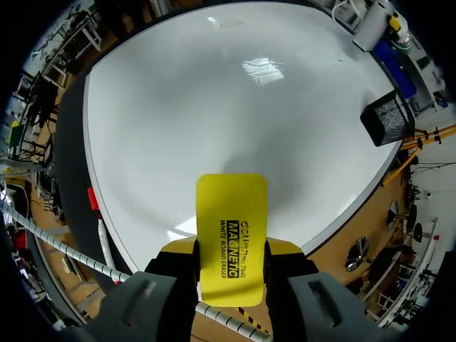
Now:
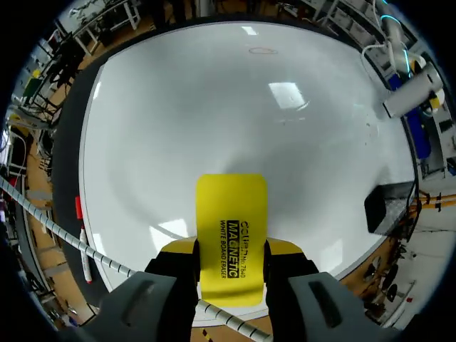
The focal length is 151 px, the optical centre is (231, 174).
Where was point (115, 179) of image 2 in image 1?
[128, 148]
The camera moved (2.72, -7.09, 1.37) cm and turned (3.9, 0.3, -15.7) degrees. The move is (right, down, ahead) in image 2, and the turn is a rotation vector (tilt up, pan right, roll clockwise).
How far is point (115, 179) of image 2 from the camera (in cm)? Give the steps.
Match in image 1: (128, 148)
Lens distortion: too large to triangulate
Depth by eye ≈ 16.5 cm
